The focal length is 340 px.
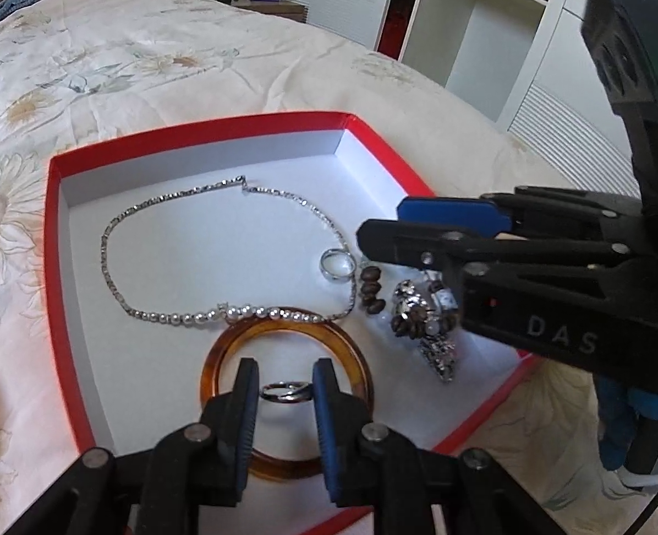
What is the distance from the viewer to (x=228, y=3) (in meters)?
1.146

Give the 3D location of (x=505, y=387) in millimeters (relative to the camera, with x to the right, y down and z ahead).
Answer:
(87, 56, 141)

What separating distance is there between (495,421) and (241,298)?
149 mm

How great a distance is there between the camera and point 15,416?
0.304 ft

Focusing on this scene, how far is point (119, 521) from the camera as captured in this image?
0.049 metres

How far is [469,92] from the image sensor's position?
1.491 metres

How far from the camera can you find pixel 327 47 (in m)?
0.432

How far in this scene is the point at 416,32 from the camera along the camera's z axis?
3.793 ft

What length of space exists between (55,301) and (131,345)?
1.61 inches

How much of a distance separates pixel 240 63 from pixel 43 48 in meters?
0.503

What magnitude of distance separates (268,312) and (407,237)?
2.66 inches

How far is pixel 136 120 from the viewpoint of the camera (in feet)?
0.728

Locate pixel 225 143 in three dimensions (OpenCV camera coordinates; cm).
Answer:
(-6.2, -7.7, 19.3)

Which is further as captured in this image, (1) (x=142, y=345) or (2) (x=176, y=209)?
(2) (x=176, y=209)

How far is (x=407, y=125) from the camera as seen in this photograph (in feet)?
0.949

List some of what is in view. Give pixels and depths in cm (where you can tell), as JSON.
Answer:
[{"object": "small silver ring", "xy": [286, 392]}, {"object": "red box", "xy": [203, 132], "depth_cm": 17.8}, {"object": "shiny watch", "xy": [428, 328], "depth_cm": 17.3}, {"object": "amber bangle", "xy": [285, 344]}, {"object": "bigger silver ring", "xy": [338, 264]}, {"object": "flowery bedspread", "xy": [126, 52], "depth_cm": 34.1}]

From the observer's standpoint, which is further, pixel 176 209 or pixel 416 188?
pixel 416 188

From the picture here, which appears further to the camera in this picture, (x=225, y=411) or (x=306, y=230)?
(x=306, y=230)
